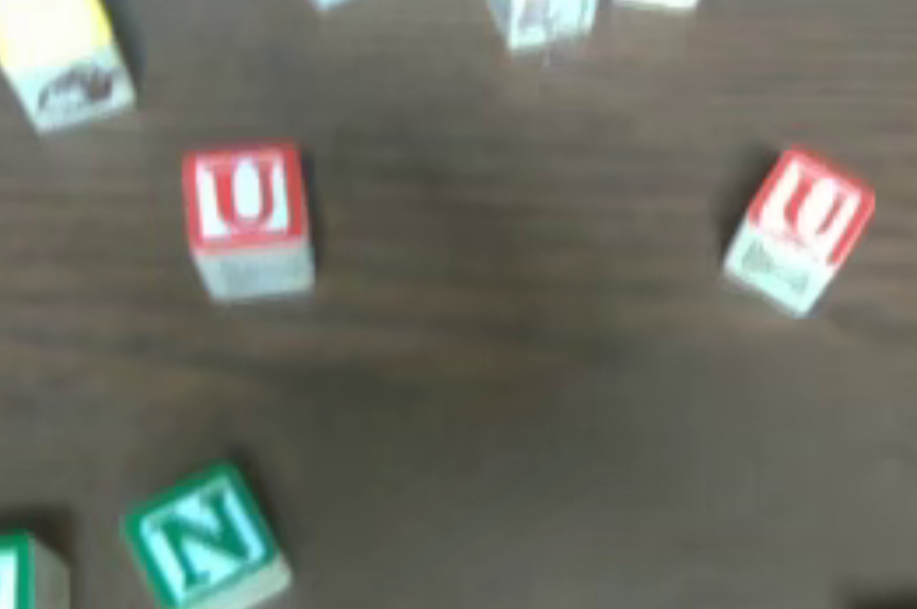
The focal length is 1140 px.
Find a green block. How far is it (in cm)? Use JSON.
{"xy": [201, 540], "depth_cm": 27.3}
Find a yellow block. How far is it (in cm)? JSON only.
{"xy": [40, 1], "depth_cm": 31.5}
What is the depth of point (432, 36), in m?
0.365
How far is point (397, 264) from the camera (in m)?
0.337
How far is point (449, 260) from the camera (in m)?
0.340
